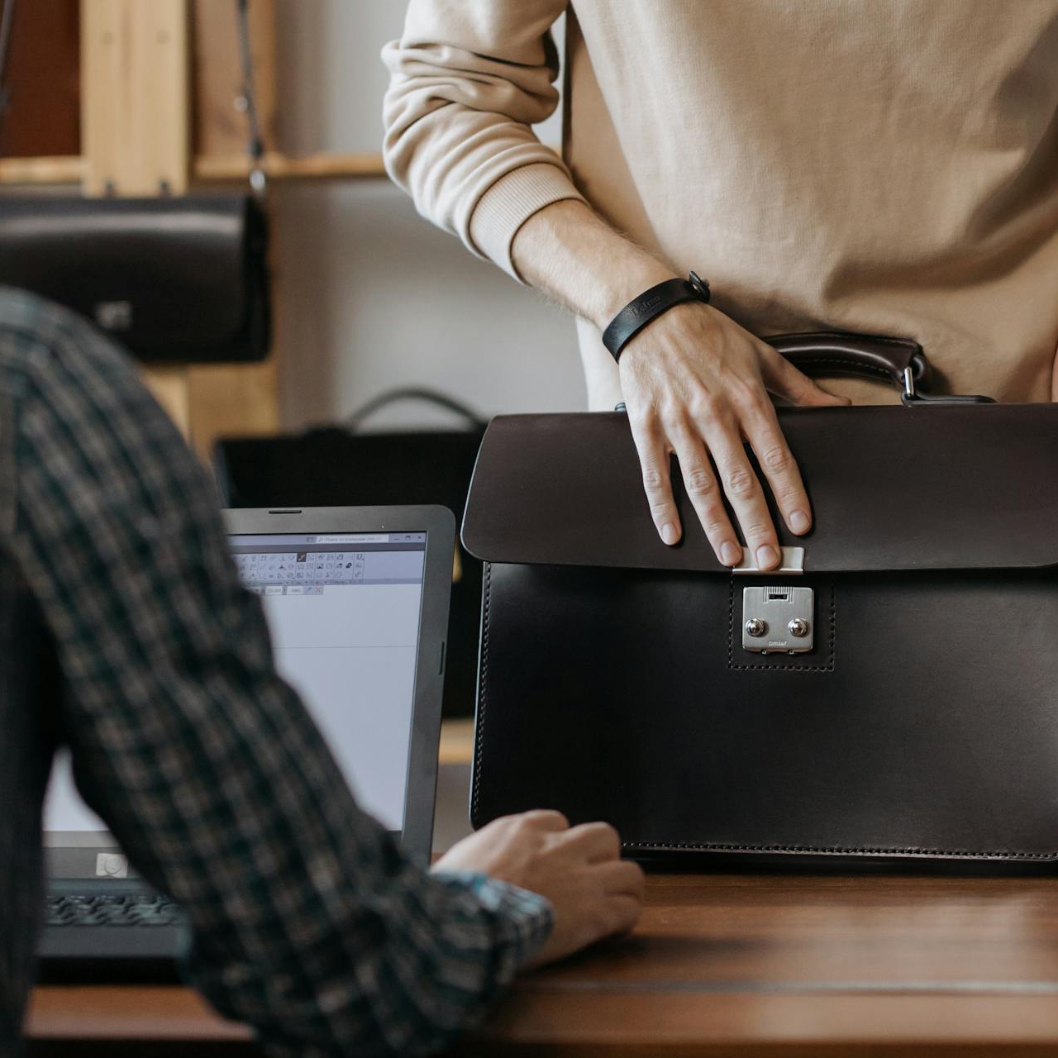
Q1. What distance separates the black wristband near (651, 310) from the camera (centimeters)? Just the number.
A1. 149.3

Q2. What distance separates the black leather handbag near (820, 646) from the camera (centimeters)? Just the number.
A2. 144.4

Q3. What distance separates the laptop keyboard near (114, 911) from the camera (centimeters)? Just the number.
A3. 126.0

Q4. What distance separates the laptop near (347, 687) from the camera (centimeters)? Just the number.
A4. 146.0

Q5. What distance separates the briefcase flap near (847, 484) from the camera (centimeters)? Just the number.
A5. 143.7

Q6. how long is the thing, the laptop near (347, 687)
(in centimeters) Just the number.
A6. 36.4

